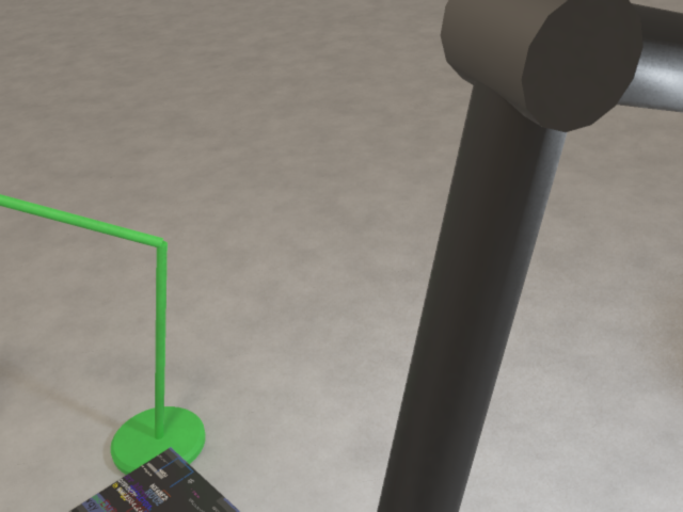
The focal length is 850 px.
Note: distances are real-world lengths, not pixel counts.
<question>How far is the spot at <184, 497> from the spot at <123, 454>? Reply in plain English.</question>
<answer>It comes to 153 mm.</answer>
<question>Could you estimate how much farther the spot at <184, 497> is from the camera than the spot at <644, 96>? Reply in plain English.</question>
<answer>Roughly 379 mm.</answer>
<question>Give the depth of the spot at <592, 81> relative to the camera. Reply in plain English.</question>
<answer>I'd say 510 mm.</answer>
<question>If I'm looking through this camera, how far away is the spot at <240, 210>? Reply in plain English.</question>
<answer>The spot at <240, 210> sits about 1590 mm away.</answer>
